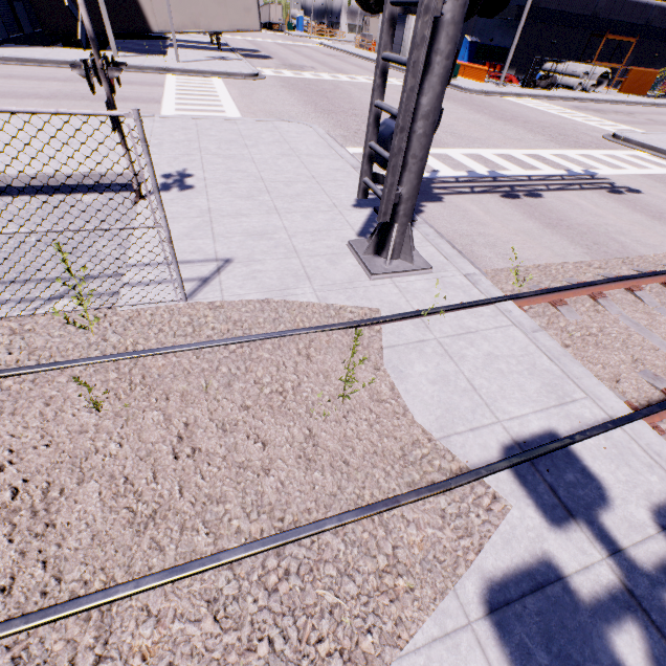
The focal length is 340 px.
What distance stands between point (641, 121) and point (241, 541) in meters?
33.2

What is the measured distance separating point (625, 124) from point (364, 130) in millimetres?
19499

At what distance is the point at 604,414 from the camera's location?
3645mm

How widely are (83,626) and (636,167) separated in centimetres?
1918

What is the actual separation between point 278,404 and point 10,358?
2696 millimetres

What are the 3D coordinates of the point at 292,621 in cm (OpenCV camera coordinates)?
(-26, 181, 211)

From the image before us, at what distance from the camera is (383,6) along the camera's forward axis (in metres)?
3.73

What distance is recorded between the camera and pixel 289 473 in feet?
9.13

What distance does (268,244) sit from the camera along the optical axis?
5.60m

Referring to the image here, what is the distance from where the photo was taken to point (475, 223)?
25.2 ft

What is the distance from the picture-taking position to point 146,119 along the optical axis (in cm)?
1042

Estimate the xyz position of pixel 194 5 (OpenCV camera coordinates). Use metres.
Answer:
(-10.33, -24.31, 24.80)

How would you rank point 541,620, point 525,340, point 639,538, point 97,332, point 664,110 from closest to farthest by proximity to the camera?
point 541,620, point 639,538, point 97,332, point 525,340, point 664,110

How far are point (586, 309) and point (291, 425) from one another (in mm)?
5087

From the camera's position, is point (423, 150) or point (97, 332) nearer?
point (97, 332)

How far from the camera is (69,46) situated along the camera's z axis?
24.3 metres

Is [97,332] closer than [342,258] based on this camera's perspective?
Yes

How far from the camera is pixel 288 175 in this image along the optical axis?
8.06 metres

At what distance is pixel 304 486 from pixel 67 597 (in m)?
1.60

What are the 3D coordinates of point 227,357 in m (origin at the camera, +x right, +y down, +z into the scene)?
(-1.14, 0.26, 3.61)

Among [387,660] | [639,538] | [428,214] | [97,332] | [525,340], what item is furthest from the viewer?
[428,214]

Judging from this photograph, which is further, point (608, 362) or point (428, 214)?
point (428, 214)

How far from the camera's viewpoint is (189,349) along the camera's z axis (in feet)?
11.8
